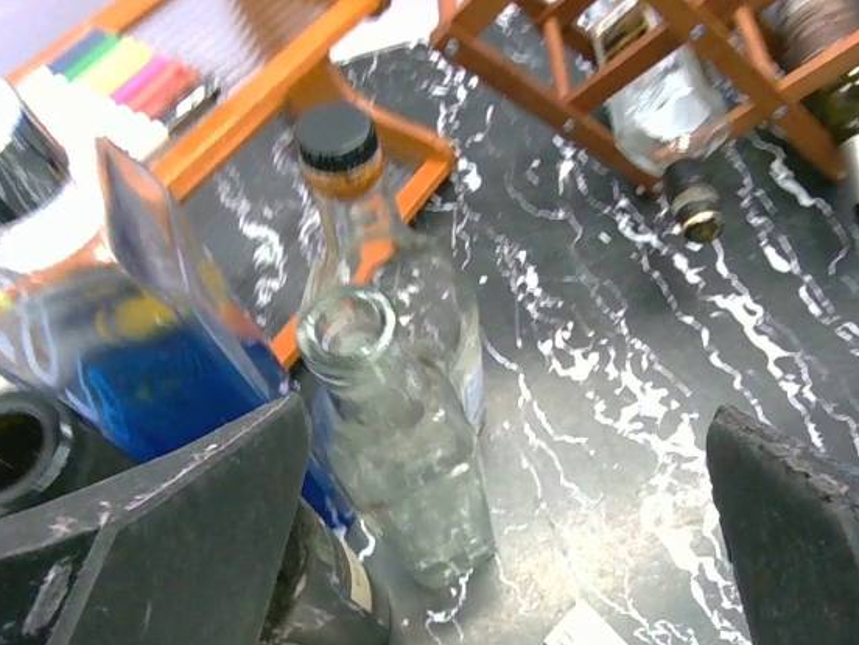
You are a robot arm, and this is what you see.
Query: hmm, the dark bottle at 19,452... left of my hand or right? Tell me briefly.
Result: To center on the dark bottle at 19,452, the arm must translate left.
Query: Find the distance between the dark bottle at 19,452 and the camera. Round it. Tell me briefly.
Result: The dark bottle at 19,452 sits 15 cm from the camera.
